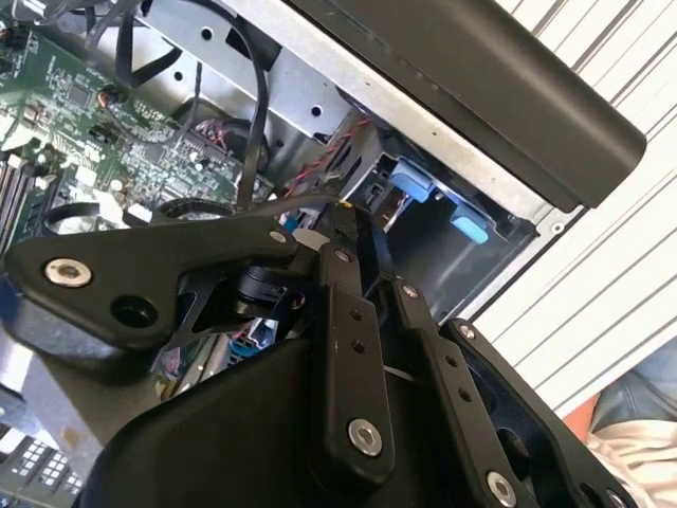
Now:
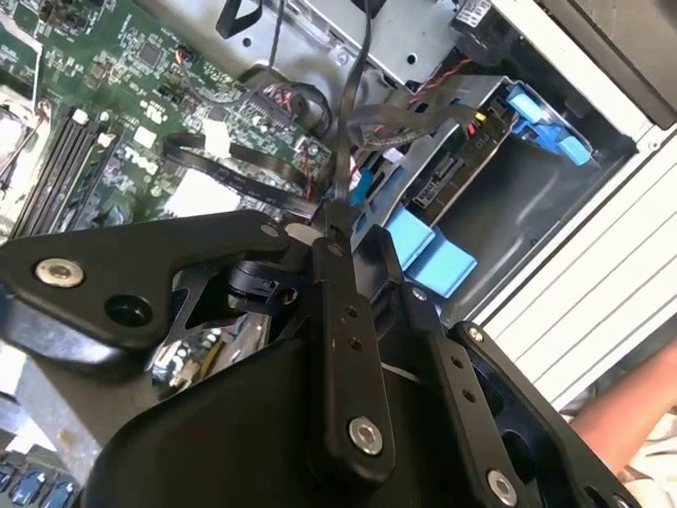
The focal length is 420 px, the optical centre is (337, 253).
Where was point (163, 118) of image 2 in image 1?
[101, 156]
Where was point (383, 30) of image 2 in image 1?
[281, 81]
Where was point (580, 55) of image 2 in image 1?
[454, 137]
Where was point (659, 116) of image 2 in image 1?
[558, 199]
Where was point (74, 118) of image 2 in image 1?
[9, 162]
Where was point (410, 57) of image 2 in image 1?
[315, 109]
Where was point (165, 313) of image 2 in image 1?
on the gripper
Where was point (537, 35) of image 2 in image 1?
[400, 118]
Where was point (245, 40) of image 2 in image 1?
[176, 74]
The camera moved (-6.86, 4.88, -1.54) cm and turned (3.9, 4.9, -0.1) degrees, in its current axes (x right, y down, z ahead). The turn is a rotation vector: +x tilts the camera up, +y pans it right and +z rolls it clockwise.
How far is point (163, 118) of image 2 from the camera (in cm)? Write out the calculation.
Match in image 1: (101, 156)
Lens distortion: small
With the camera's turn undone = (101, 156) rotated by (-3.9, -4.9, 0.1) degrees = (55, 181)
Parallax in x = 55 - 163 = -108 px
Pixels from centre = 55 - 337 = -282 px
Depth = (focal length * move right - pixels from centre * move ahead) / parallax = (420 * (-6.86) - (-282) * (-1.54)) / (-108) = (-2881.2 - 434.28) / (-108) = -3315.48 / (-108) = 30.7 cm
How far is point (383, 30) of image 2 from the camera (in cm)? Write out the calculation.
Match in image 1: (281, 81)
Lens distortion: small
With the camera's turn undone = (281, 81) rotated by (-3.9, -4.9, 0.1) degrees = (246, 111)
Parallax in x = 246 - 383 = -137 px
Pixels from centre = 246 - 337 = -91 px
Depth = (focal length * move right - pixels from centre * move ahead) / parallax = (420 * (-6.86) - (-91) * (-1.54)) / (-137) = (-2881.2 - 140.14) / (-137) = -3021.34 / (-137) = 22.1 cm
